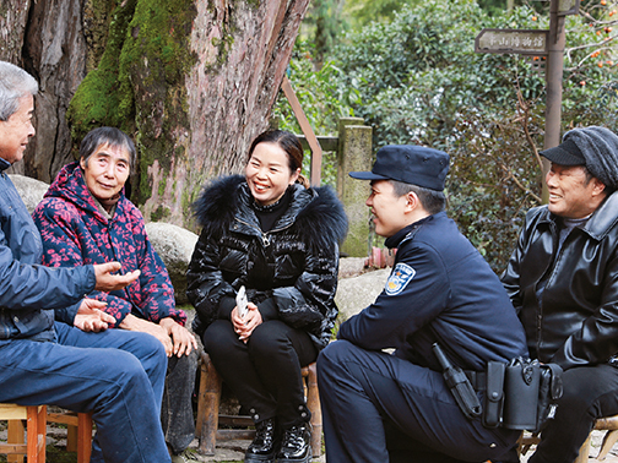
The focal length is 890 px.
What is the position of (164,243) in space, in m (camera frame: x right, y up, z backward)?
(-0.78, -0.06, -4.79)

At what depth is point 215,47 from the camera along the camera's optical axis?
5485 mm

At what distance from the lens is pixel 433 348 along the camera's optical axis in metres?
3.33

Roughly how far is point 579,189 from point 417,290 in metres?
0.91

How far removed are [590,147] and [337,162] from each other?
16.5 ft

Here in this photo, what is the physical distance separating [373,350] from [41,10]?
13.4ft

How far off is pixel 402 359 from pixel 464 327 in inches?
11.0

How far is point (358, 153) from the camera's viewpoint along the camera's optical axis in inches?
334

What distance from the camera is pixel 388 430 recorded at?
351cm

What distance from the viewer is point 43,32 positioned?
245 inches

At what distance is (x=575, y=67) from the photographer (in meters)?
10.6

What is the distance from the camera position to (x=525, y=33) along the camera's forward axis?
6.86 meters

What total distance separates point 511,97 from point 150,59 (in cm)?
675

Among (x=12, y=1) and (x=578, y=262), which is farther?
(x=12, y=1)

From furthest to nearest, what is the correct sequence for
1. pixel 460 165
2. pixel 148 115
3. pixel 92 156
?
1. pixel 460 165
2. pixel 148 115
3. pixel 92 156

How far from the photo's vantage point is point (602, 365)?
3.58 m

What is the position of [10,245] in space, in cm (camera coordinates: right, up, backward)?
(-108, -5, -319)

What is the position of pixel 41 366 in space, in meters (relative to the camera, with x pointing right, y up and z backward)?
(-0.95, -0.48, -3.12)

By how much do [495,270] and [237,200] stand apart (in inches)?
192

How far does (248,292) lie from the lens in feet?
14.2

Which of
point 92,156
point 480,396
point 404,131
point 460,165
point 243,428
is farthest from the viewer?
point 404,131

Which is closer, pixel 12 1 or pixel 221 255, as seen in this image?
pixel 221 255

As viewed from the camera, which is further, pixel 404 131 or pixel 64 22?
pixel 404 131
